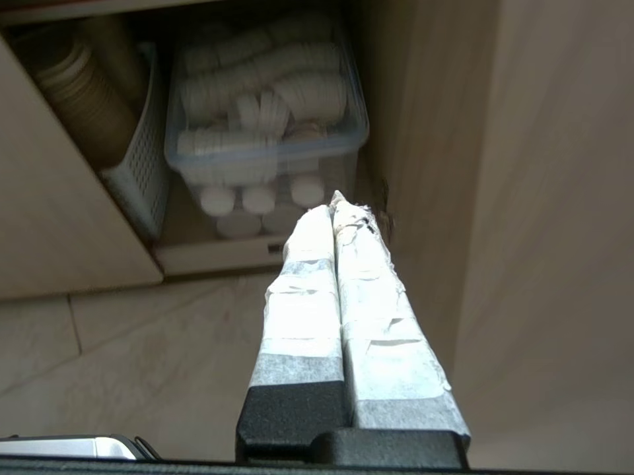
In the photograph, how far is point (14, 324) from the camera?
31.70 inches

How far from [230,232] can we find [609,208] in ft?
2.064

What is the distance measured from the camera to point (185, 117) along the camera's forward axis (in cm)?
69.3

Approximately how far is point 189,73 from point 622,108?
678 mm

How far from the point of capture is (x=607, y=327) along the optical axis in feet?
0.826

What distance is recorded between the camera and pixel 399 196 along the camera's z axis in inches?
23.96

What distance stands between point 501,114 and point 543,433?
253 mm

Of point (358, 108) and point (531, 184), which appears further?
point (358, 108)

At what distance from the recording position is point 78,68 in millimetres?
571

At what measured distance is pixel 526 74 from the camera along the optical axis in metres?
0.275

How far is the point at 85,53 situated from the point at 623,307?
673mm

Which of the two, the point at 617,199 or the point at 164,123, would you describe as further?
the point at 164,123

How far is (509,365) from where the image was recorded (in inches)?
14.95

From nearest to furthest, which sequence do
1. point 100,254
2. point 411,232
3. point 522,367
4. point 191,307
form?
point 522,367 < point 411,232 < point 100,254 < point 191,307

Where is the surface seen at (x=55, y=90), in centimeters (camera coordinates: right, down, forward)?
(-35.7, -20.1, 55.8)

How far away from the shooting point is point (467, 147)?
0.377 metres

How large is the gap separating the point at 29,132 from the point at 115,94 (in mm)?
228

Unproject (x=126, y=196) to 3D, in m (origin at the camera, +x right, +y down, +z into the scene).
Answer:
(-0.314, -0.067, 0.684)

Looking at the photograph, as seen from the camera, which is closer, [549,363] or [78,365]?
[549,363]

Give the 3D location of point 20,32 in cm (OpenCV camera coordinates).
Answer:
(-42.5, -29.4, 58.3)

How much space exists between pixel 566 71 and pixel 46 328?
91.0 centimetres

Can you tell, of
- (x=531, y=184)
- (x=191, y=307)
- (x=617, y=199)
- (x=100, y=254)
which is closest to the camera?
(x=617, y=199)

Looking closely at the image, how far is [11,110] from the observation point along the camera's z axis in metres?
0.446
